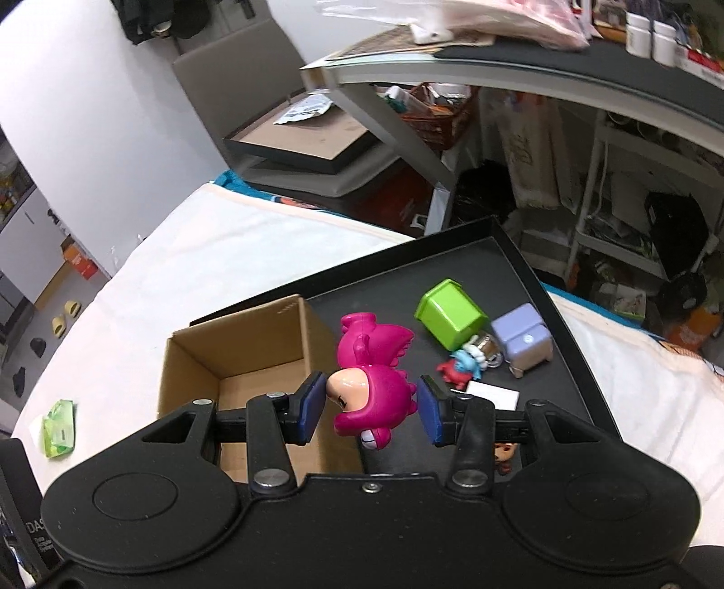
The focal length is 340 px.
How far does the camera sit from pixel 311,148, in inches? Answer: The depth is 25.6 inches.
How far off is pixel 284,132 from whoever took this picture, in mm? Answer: I'd estimate 708 millimeters.
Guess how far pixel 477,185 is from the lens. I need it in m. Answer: Approximately 0.715 meters.
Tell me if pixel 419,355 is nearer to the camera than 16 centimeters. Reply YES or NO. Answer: NO
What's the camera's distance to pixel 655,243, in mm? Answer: Estimated at 463 millimeters.
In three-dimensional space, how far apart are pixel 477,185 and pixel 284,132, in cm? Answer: Roughly 46.6 centimeters.
